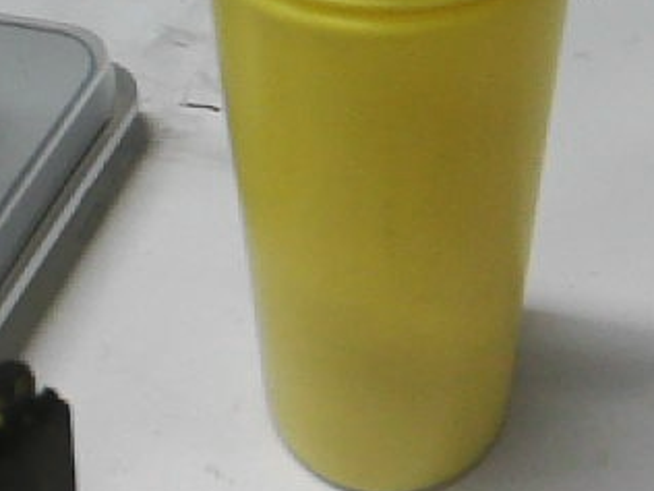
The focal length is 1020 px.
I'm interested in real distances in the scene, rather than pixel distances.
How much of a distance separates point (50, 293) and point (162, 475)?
6.8 centimetres

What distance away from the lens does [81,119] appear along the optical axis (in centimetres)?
29.9

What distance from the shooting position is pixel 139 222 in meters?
0.32

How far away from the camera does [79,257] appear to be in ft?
1.01

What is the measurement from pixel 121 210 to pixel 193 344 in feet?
0.19

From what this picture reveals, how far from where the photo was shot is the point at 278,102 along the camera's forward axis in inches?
6.50

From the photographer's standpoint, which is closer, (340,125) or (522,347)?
(340,125)

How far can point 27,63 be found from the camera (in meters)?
0.31

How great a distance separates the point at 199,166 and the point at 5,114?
63 millimetres

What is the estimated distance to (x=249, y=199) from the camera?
0.644 ft

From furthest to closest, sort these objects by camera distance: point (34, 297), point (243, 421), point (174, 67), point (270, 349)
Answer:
point (174, 67), point (34, 297), point (243, 421), point (270, 349)

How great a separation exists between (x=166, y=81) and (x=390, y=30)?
222 mm

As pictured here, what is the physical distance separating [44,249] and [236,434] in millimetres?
75

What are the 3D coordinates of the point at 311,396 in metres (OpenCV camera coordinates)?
(-0.003, 0.033, 0.231)

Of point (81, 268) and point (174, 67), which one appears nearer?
point (81, 268)

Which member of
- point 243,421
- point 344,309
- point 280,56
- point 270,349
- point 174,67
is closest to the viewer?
point 280,56

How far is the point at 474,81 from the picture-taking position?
15.9cm

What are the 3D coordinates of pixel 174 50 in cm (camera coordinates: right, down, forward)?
(-5.6, -7.1, 37.1)

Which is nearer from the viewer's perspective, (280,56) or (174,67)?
(280,56)

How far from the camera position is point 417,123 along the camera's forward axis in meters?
0.16

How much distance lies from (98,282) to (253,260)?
10.2 centimetres

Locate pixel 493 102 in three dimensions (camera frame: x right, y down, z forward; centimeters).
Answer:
(2.7, -2.3, 16.4)

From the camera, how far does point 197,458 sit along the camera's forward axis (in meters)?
0.26
